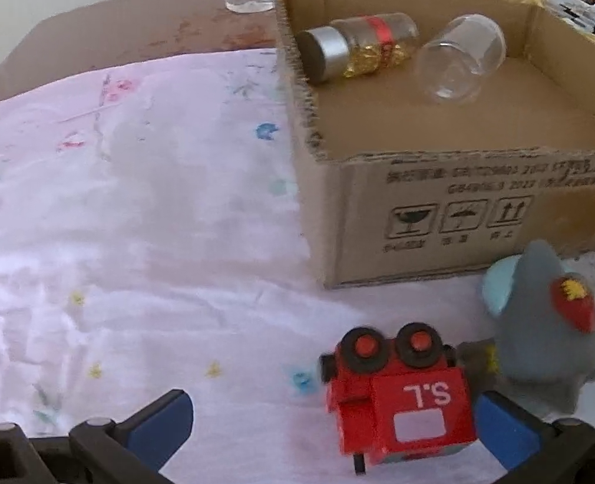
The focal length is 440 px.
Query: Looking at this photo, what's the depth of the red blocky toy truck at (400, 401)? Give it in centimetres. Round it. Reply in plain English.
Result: Close to 14 centimetres.
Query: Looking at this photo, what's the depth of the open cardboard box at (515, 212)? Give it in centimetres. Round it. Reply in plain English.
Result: Close to 18 centimetres.
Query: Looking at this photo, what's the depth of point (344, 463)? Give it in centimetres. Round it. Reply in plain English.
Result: Close to 15 centimetres.
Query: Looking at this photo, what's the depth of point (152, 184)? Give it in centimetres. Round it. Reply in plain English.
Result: Close to 25 centimetres.
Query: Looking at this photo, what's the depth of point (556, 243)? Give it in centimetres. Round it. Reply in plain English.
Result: Close to 20 centimetres.
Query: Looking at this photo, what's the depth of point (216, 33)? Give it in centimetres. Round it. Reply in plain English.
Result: Close to 41 centimetres.
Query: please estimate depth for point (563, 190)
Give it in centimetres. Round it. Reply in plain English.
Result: About 17 centimetres from the camera.
